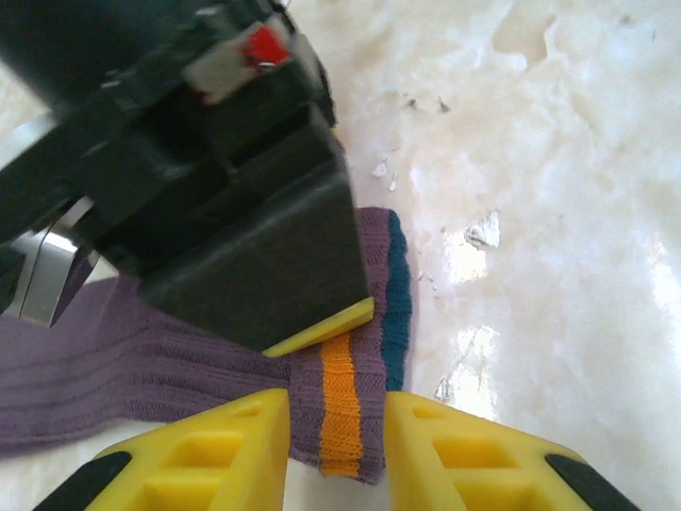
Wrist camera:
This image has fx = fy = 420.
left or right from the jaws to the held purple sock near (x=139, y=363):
Left.
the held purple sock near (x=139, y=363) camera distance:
18 cm.
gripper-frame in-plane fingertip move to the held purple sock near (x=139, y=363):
Left: 8 cm / down: 5 cm.
